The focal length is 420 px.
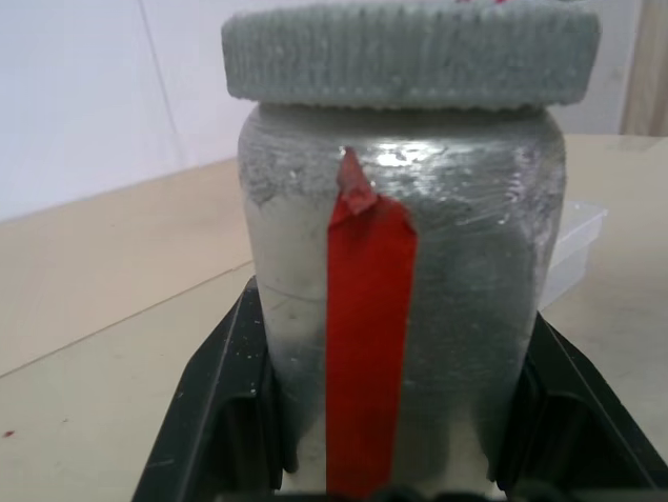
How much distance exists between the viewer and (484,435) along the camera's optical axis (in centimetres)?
6.3

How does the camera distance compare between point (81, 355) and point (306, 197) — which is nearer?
point (306, 197)

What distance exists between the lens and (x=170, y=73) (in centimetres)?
59.7

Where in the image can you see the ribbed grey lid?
[412, 57]

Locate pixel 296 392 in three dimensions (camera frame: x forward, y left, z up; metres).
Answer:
(0.062, 0.006, -0.021)

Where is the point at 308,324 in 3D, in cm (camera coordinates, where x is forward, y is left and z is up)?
(5.7, 0.3, -1.0)

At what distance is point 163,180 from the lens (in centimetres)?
60.2

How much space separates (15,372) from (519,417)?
26.3 cm

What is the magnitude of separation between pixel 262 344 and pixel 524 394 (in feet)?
0.137

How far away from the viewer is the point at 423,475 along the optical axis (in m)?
0.064

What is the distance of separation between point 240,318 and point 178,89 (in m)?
0.628

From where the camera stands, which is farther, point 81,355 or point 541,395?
point 81,355

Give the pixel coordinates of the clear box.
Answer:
[578, 234]

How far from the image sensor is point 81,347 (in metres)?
0.239

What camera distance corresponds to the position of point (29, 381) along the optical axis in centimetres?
21.6

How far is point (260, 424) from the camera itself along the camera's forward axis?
6.1 cm

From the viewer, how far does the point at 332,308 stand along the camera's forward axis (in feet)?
0.179

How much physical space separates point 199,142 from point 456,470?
65.9 centimetres

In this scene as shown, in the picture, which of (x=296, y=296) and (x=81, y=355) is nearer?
(x=296, y=296)
